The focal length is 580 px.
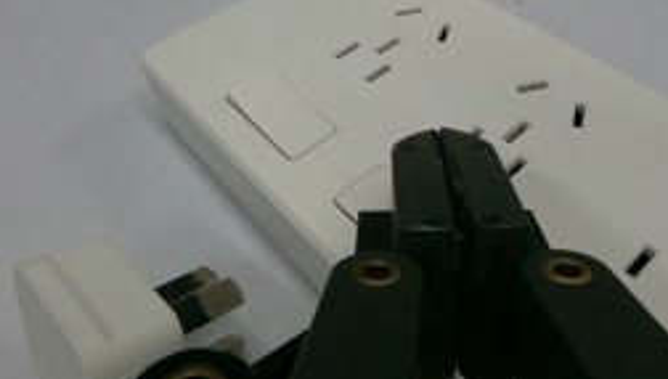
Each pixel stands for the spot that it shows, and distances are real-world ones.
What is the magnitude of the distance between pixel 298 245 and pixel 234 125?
3.4 centimetres

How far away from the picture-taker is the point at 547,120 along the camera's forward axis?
129mm

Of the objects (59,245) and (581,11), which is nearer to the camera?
(59,245)

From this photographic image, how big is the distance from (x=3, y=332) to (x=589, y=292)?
133 millimetres

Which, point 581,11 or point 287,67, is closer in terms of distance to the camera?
point 287,67

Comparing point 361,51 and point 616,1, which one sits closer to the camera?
point 361,51

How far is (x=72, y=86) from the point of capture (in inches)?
7.74

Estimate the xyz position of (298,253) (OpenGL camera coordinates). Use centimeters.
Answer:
(-0.8, -1.4, -13.2)

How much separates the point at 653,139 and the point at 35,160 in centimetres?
16.8

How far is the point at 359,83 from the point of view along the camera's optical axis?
0.472ft

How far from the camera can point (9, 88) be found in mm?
199

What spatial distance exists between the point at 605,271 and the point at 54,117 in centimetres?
17.3

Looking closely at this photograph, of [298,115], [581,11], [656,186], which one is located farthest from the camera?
[581,11]

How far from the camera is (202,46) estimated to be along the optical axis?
0.528ft

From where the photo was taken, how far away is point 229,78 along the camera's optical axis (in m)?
0.151

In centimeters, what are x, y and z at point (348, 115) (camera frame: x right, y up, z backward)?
(0.4, 1.8, -13.7)

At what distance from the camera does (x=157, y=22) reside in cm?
21.3

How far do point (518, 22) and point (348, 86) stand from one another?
0.051 meters

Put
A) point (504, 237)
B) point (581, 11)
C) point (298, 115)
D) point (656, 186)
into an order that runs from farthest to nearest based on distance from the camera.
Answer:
point (581, 11) → point (298, 115) → point (656, 186) → point (504, 237)

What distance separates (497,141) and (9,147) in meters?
0.145

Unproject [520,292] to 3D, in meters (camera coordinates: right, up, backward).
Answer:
(0.023, -0.013, -0.070)

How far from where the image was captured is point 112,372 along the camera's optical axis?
0.312 feet

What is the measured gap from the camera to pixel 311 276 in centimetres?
13.5
